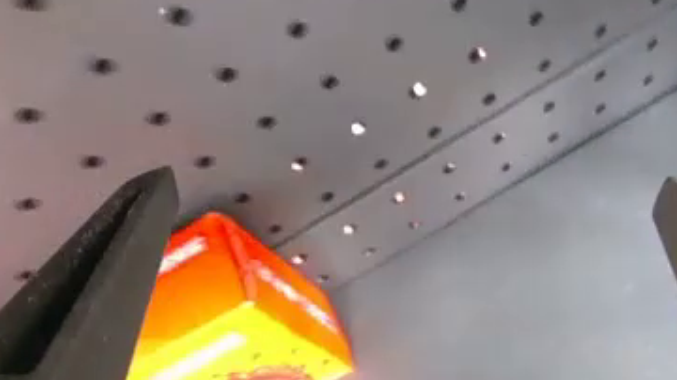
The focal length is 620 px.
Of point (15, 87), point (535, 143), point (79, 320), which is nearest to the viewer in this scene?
point (79, 320)

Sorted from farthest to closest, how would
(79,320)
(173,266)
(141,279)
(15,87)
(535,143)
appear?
(535,143) → (173,266) → (15,87) → (141,279) → (79,320)

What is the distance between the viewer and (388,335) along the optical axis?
0.901ft

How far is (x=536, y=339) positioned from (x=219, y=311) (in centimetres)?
13.6

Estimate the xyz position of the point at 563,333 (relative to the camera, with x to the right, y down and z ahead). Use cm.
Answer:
(9.4, 6.0, 25.0)

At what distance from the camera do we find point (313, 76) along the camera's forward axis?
0.618 feet

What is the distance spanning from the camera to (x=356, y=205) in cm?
25.0

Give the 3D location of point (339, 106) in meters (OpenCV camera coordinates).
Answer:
(0.001, -0.027, 0.203)

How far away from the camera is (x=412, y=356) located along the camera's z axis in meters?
0.266

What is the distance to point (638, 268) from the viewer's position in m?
0.253

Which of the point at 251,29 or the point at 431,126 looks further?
the point at 431,126

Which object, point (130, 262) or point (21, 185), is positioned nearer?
point (130, 262)

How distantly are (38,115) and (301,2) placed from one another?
7.3 cm

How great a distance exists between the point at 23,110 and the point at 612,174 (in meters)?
0.236

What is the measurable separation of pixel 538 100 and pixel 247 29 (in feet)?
0.439

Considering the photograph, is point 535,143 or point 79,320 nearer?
point 79,320

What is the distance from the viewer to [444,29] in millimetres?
198

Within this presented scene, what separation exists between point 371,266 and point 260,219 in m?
0.077

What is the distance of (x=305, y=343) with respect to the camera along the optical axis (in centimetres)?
23.0

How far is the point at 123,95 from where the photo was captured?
16.6 cm

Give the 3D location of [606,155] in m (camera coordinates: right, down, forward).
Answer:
(0.124, -0.016, 0.282)

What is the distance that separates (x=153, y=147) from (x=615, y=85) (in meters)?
0.194

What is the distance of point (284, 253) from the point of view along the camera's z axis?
0.834 ft
